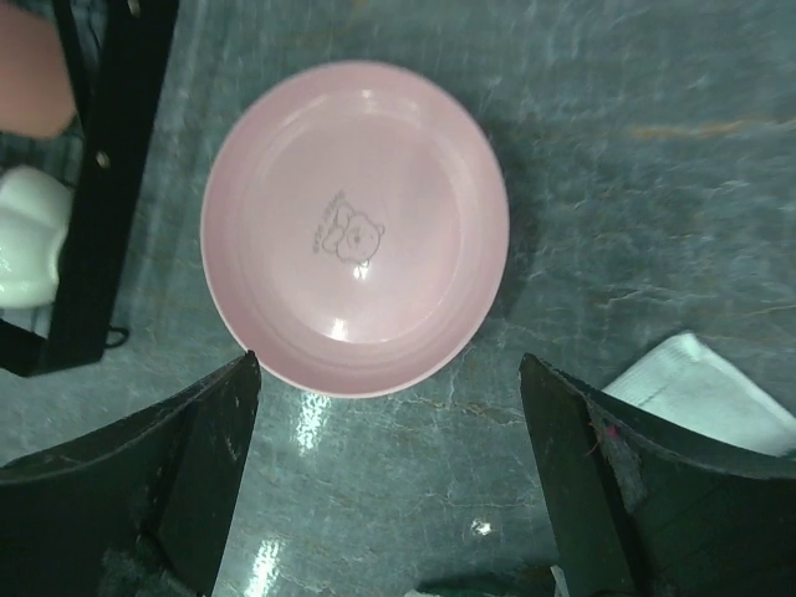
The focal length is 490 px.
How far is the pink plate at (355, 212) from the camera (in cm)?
28.8
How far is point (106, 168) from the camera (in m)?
0.311
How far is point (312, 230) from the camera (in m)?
0.321
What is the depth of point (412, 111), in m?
0.288
